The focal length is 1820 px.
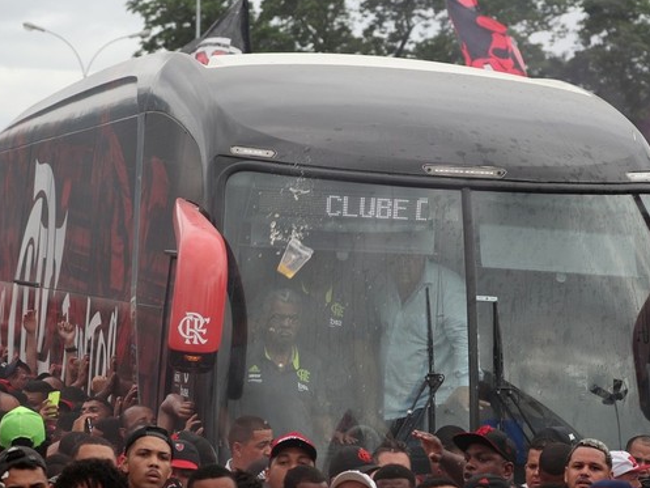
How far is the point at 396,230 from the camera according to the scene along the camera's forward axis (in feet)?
36.0

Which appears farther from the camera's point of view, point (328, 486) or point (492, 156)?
point (492, 156)

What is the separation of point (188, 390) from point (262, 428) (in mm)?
827

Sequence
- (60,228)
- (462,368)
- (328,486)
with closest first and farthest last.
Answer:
(328,486)
(462,368)
(60,228)

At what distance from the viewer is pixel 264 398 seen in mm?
10748

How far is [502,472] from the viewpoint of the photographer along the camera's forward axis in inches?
389

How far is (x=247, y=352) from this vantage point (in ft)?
35.2

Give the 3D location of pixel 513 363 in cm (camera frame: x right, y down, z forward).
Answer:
(112, 71, 1078)

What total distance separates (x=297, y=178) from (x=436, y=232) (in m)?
0.90

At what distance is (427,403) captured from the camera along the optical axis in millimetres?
10644

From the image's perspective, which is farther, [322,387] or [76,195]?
[76,195]

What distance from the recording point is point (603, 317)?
11016mm

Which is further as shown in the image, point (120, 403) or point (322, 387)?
point (120, 403)

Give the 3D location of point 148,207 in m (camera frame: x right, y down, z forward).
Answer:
(-1.19, -0.25, 12.39)

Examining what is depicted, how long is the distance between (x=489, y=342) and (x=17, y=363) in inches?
235

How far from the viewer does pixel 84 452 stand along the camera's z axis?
8540 mm

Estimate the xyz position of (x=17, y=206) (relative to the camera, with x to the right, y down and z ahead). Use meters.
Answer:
(-2.89, -0.35, 17.32)

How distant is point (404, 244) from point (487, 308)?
2.10 feet

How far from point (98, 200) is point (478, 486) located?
6.15 m

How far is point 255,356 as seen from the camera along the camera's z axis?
35.3 ft

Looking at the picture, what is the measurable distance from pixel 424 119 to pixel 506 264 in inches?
44.8

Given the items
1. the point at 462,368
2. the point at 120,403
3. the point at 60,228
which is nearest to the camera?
the point at 462,368

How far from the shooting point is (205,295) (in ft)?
32.1
